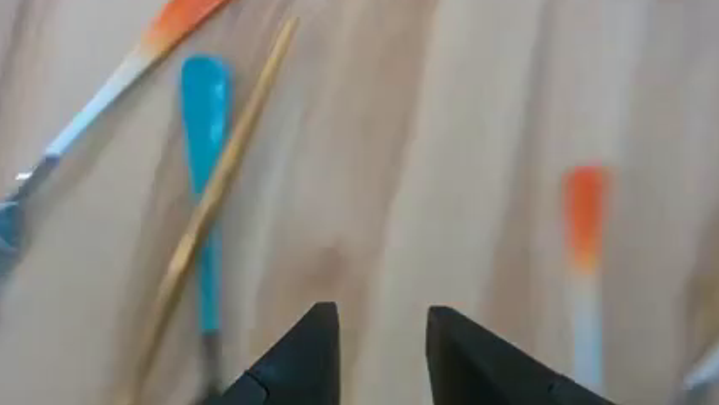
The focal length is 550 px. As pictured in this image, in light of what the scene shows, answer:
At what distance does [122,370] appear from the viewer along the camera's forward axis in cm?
18.2

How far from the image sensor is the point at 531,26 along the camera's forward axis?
0.754 ft

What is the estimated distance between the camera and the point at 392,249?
209 mm

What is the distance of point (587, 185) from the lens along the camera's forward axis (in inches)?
9.08

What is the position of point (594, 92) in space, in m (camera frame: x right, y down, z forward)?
(0.097, -0.045, 0.235)

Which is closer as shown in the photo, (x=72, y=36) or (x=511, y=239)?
(x=72, y=36)

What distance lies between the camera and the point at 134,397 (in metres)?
0.183

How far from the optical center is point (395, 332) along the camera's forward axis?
8.15 inches

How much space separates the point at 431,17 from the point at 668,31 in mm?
109

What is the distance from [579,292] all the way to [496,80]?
9.2 centimetres

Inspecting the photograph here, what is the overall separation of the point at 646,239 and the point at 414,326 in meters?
0.108

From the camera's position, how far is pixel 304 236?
20.1cm

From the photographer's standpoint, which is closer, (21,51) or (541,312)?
(21,51)

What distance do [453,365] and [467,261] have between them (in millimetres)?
131

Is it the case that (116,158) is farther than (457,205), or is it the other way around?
(457,205)

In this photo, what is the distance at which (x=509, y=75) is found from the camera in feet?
0.741

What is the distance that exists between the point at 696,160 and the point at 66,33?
256mm

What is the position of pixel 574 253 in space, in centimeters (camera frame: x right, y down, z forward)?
(8.7, 2.1, 22.7)

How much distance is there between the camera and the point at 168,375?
0.186m

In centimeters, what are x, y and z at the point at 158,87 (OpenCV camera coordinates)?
(-7.1, -4.0, 19.3)

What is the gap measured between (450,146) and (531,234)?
0.049 m
